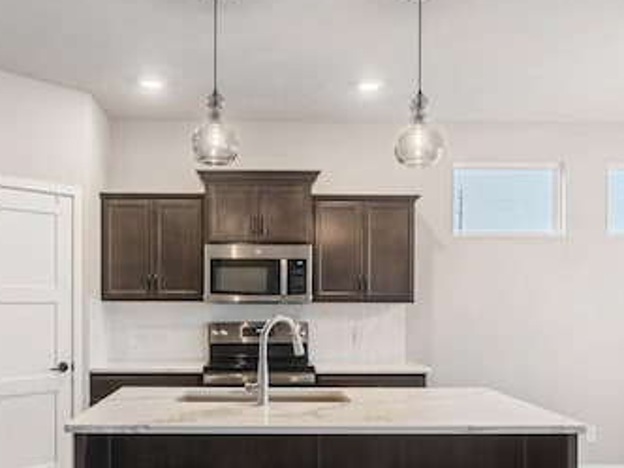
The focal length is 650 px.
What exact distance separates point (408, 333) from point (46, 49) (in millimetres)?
3333

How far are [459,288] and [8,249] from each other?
3.41m

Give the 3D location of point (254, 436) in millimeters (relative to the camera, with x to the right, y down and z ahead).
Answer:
(-244, 862, 2666)

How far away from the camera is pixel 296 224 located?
16.0 feet

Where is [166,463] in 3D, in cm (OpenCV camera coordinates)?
(-62, 97, 262)

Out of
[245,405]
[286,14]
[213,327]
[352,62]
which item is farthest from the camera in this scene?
[213,327]

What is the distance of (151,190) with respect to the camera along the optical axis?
5.21 meters

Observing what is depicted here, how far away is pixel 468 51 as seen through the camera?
3951 mm

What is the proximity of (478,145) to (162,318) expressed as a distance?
293cm

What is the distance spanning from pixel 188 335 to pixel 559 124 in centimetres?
346

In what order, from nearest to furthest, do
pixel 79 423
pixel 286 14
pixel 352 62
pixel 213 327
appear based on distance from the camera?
1. pixel 79 423
2. pixel 286 14
3. pixel 352 62
4. pixel 213 327

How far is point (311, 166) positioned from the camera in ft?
17.7

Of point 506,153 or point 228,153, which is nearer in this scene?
point 228,153

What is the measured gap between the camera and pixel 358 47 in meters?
3.87

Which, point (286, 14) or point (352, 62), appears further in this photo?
point (352, 62)

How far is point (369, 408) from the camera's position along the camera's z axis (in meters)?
2.68

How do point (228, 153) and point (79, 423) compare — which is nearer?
point (79, 423)

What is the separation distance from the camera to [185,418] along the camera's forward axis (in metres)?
2.38

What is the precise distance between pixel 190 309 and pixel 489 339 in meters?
2.43

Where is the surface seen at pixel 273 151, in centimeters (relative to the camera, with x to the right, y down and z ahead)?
(-32, -66, 536)

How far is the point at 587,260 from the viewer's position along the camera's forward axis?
17.8ft

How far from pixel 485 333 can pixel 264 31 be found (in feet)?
9.99

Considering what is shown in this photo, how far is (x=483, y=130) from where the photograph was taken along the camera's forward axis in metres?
5.52
